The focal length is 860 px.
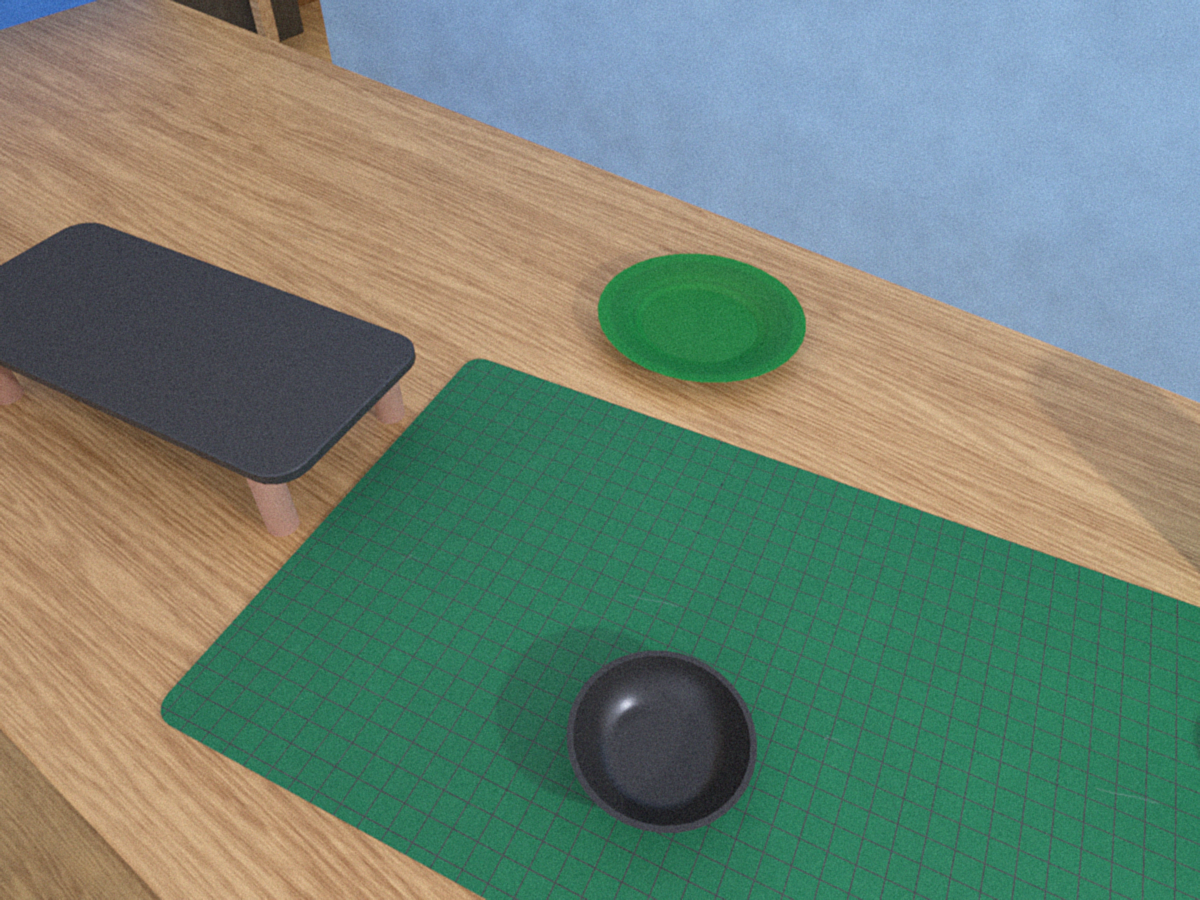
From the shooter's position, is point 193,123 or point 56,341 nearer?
point 56,341

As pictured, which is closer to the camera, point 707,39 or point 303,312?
point 303,312

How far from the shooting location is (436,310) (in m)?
0.643

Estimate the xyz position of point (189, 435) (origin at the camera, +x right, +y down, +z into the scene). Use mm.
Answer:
(-221, -8, 461)

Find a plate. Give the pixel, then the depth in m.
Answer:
[701,318], 0.639 m

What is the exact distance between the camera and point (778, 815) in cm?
39.2

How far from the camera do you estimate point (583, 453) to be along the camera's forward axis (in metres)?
0.544

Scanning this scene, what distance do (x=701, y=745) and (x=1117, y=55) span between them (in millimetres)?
716

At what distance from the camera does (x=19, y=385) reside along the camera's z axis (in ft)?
1.856

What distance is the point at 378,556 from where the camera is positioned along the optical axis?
1.591 ft

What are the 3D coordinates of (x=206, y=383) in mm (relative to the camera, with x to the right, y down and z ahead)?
(-225, -38, 489)

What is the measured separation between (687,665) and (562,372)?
0.252 meters

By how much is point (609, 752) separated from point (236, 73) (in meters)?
0.840

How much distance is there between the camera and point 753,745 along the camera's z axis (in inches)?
15.25

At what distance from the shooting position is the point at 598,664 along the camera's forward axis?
44.2cm

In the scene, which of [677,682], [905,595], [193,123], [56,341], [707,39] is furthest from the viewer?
[707,39]

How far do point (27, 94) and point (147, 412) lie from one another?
614mm

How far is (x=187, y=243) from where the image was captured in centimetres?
69.4
